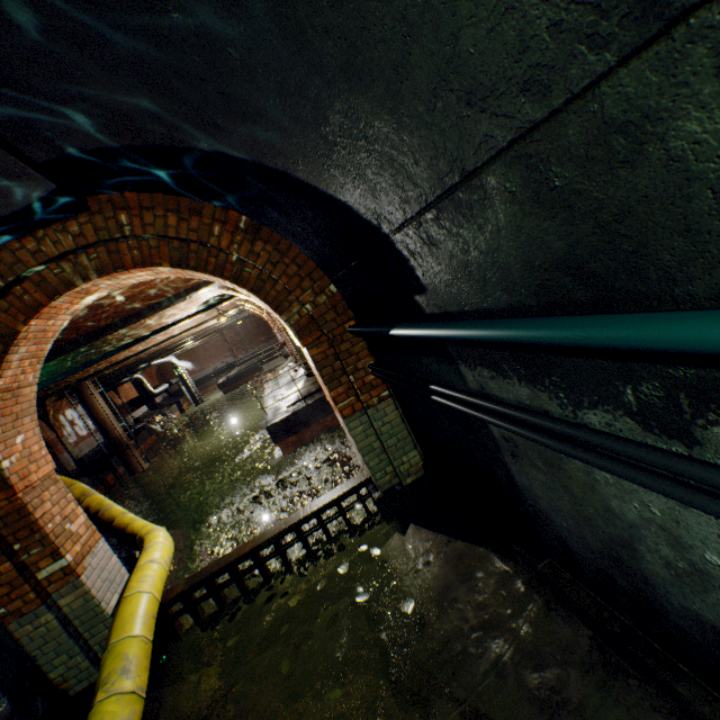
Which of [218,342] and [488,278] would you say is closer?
[488,278]

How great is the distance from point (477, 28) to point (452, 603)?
3.76 metres

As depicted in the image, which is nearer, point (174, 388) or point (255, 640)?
point (255, 640)

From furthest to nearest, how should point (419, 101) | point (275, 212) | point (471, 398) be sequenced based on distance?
point (275, 212) → point (471, 398) → point (419, 101)

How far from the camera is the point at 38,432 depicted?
13.5 feet

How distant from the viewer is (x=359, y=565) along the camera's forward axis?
423cm

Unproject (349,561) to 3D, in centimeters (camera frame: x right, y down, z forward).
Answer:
(-13, 245, 436)

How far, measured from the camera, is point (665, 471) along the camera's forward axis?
1272mm

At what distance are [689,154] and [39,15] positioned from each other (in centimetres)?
236

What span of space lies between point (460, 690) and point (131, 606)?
3.38 meters

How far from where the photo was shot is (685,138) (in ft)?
2.39

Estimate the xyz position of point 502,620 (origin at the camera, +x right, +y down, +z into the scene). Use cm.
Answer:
(109, 199, 275)

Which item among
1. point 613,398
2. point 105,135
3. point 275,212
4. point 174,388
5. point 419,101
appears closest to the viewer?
point 419,101

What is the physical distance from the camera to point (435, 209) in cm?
156

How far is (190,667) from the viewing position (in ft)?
12.9

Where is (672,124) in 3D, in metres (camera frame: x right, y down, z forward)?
(0.63, -0.48, 0.73)

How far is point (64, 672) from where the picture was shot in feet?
12.1

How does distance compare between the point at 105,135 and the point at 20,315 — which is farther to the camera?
the point at 20,315

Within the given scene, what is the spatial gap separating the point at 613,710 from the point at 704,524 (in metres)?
1.55

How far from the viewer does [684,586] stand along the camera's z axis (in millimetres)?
1482

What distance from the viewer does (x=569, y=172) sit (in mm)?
971

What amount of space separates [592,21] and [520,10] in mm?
161

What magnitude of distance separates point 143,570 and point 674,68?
571 cm
